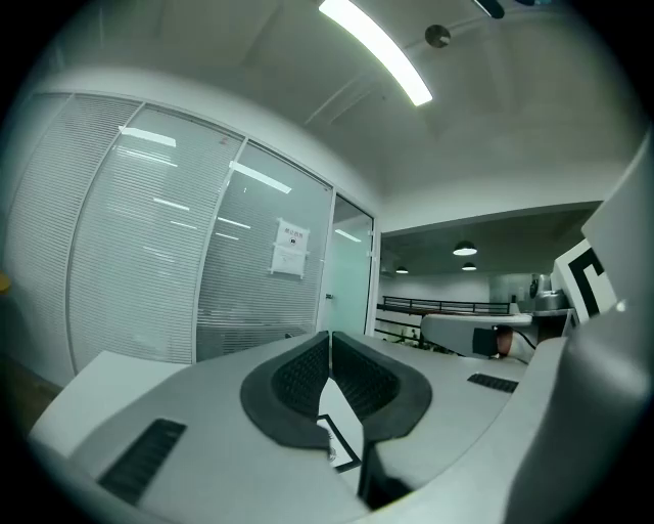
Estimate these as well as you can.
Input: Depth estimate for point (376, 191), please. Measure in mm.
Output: The camera is 2529 mm from point (376, 191).
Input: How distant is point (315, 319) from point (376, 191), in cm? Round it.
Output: roughly 229 cm
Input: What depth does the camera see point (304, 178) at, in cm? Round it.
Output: Somewhere near 157 cm.
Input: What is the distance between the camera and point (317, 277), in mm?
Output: 1645 mm.
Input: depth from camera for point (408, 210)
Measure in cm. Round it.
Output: Close to 226 cm.
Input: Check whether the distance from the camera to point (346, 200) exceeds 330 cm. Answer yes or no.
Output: No.
